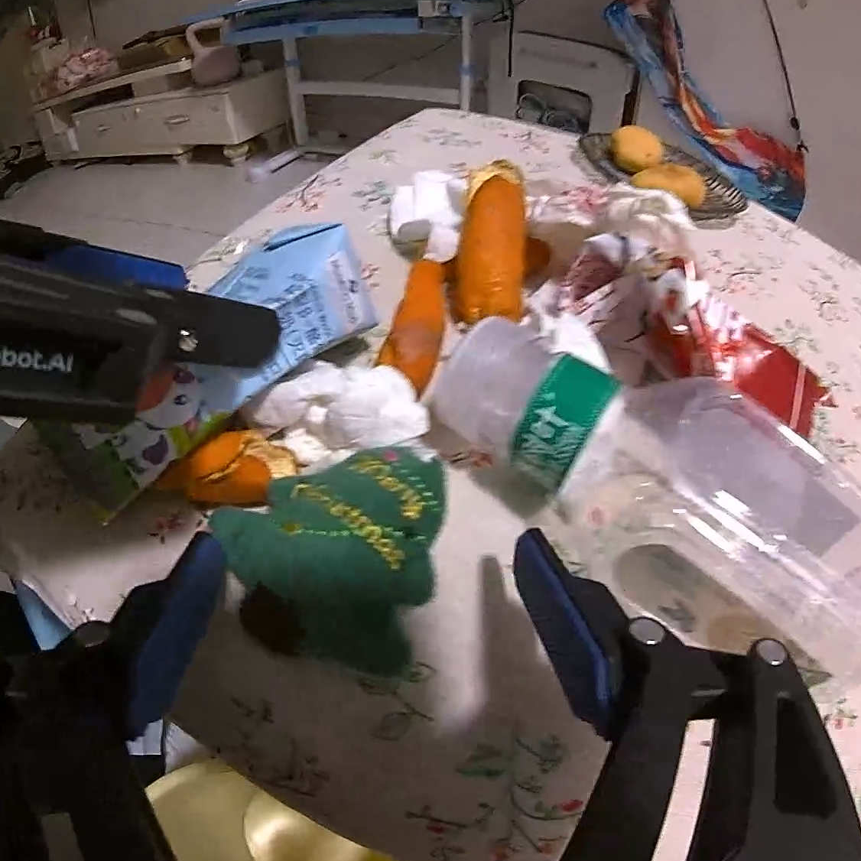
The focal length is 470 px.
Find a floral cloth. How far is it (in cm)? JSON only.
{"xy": [462, 767], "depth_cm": 9.4}
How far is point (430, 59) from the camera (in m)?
1.087
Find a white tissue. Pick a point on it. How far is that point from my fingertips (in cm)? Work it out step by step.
Where the fingertips would meet: at (371, 549), depth ≈ 12.9 cm
White tissue: at (330, 411), depth ≈ 14.4 cm
Ahead = object depth - fingertip depth = 14.4 - 12.9 = 1.5 cm
Right of the fingertips ≈ -1.2 cm
Down from the fingertips ≈ -3.9 cm
Total distance = sqrt(ahead^2 + right^2 + down^2) = sqrt(1.5^2 + (-1.2)^2 + (-3.9)^2) = 4.3 cm
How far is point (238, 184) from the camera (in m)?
1.303
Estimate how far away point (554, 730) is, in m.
0.098
